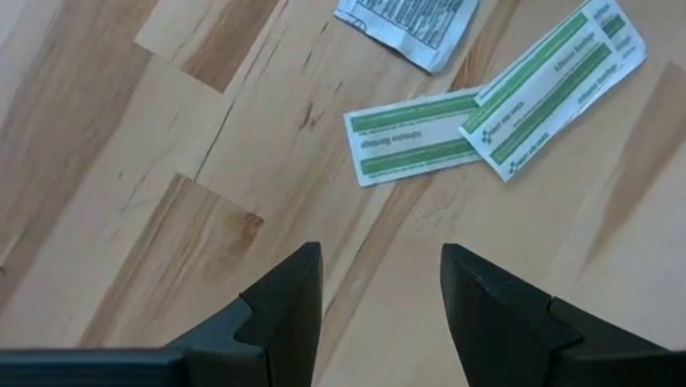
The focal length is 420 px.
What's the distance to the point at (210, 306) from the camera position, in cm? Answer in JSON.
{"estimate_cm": 18.4}
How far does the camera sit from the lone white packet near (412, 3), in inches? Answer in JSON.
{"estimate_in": 7.6}
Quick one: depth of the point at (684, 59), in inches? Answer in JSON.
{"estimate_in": 8.3}
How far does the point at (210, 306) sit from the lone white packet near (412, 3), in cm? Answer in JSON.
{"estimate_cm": 16.6}
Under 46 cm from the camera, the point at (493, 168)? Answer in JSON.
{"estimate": true}
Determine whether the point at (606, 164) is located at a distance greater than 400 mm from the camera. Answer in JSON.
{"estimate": false}
